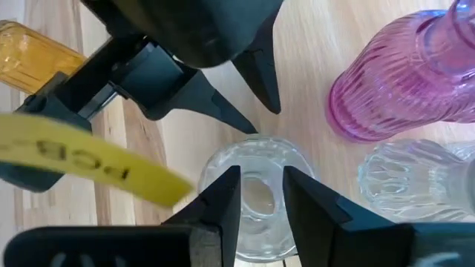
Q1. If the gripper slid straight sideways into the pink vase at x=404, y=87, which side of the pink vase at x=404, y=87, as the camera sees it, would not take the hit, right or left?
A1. Right

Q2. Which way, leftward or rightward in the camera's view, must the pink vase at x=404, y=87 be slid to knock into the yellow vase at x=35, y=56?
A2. Leftward

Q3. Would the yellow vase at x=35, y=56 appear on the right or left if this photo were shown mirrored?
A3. Right

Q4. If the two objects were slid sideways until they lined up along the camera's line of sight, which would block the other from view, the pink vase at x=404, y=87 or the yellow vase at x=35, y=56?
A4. The pink vase

